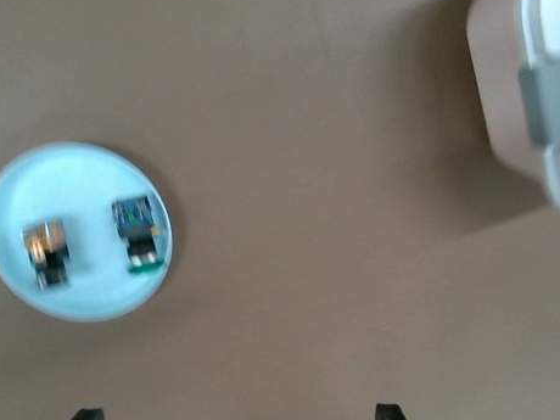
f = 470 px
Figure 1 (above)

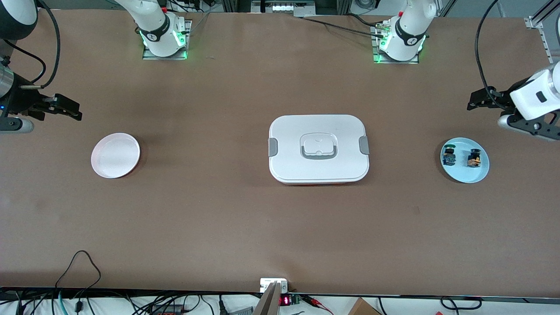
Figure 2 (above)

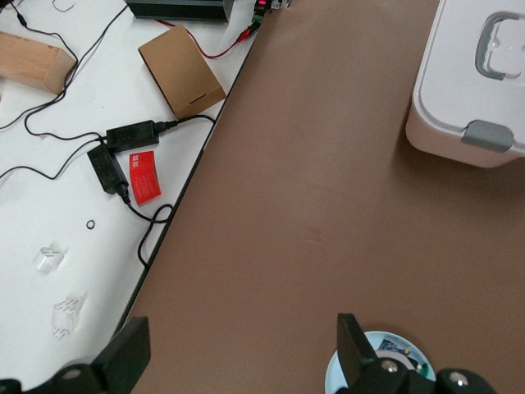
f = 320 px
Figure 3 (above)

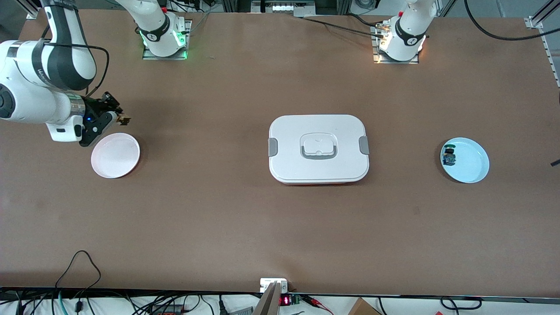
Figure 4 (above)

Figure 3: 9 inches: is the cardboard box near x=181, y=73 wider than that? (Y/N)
N
